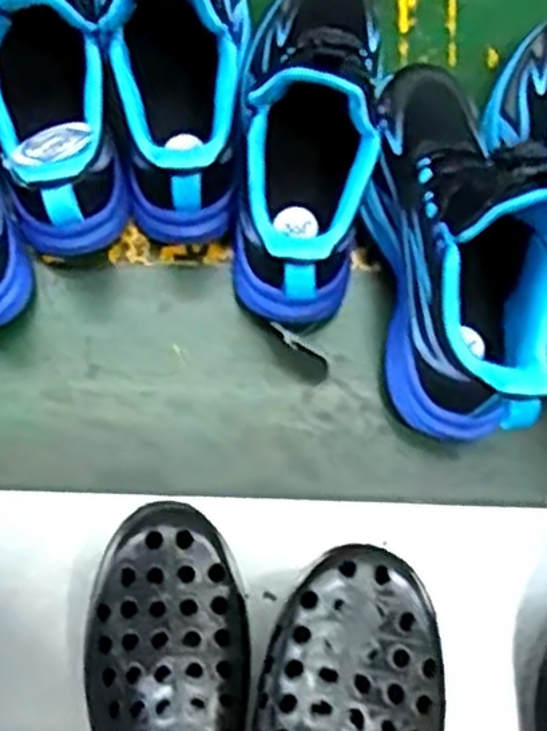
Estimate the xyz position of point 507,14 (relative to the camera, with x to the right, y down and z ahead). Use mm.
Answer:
(163, -246, 682)

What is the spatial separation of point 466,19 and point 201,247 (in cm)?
25.3

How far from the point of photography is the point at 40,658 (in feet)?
1.821

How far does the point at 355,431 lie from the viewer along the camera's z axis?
23.85 inches

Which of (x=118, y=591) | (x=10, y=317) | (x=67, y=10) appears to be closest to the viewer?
(x=118, y=591)

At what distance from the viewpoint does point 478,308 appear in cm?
59.2

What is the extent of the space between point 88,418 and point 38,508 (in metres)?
0.070

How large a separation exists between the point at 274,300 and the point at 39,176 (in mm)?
160

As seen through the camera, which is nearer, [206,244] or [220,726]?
[220,726]

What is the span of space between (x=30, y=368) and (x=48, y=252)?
8.0 cm

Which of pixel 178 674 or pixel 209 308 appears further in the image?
pixel 209 308

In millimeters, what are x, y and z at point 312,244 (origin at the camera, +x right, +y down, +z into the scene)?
(21, -68, 531)

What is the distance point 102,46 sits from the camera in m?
0.539

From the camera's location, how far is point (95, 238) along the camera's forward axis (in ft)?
1.983

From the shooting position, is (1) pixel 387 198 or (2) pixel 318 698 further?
(1) pixel 387 198

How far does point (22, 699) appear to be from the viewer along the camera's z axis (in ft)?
1.822

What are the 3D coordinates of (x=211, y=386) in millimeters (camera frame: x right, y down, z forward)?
(-41, 14, 607)

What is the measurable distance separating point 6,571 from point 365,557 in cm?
24.2

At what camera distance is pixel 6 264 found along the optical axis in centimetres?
57.1

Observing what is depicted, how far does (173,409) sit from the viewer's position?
1.958ft

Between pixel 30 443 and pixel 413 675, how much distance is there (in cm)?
29.4

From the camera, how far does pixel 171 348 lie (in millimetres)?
610

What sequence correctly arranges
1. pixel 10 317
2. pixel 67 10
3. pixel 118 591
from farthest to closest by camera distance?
pixel 10 317 → pixel 67 10 → pixel 118 591
